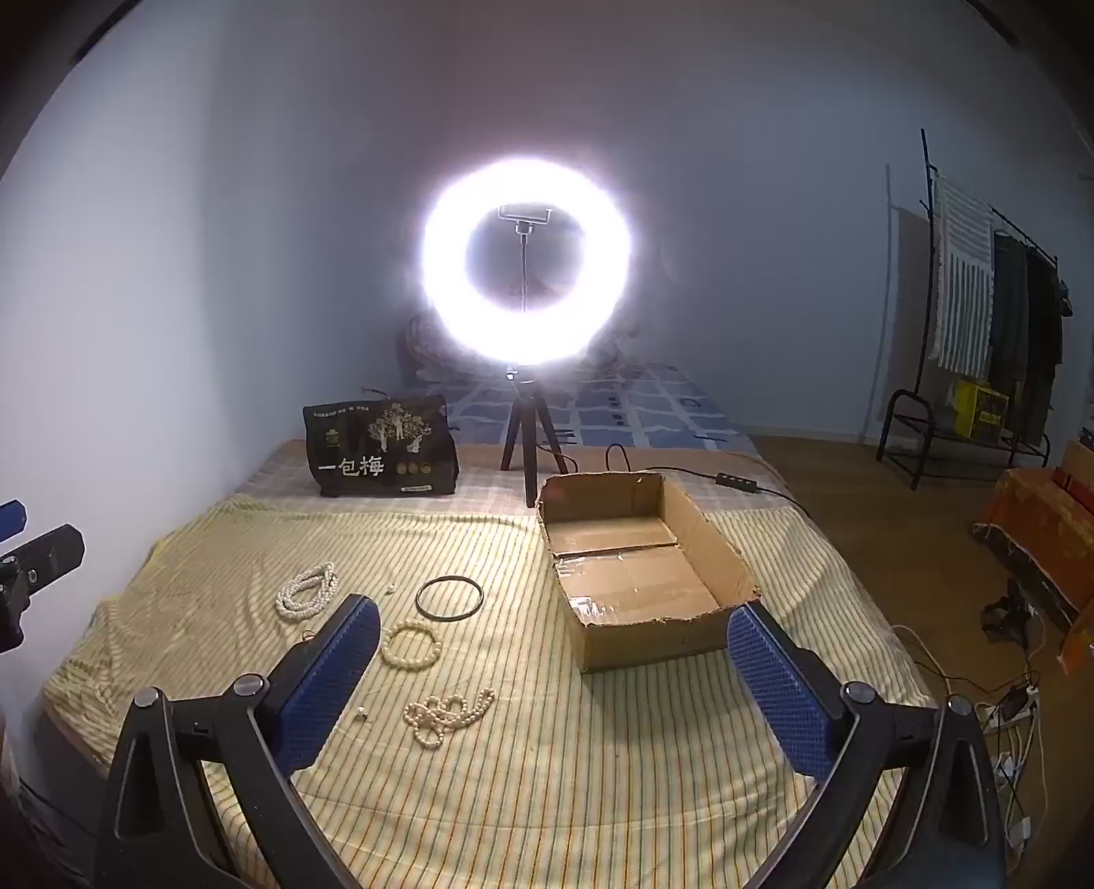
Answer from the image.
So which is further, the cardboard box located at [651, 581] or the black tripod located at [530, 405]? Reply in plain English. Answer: In terms of distance to the camera, between the cardboard box located at [651, 581] and the black tripod located at [530, 405] the larger belongs to the black tripod.
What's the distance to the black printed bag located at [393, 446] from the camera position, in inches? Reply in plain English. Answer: From the viewpoint of this photo, the black printed bag located at [393, 446] is 23.4 inches away.
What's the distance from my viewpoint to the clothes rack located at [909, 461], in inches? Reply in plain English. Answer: The clothes rack located at [909, 461] is at a depth of 61.2 inches.
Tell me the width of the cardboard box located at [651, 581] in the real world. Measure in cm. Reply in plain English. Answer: To fit around the cardboard box located at [651, 581], the fingers should spread 18.0 centimetres.
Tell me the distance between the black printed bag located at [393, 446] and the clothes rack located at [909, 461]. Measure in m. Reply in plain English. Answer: Straight-line distance, the black printed bag located at [393, 446] to the clothes rack located at [909, 461]: 2.263 metres.
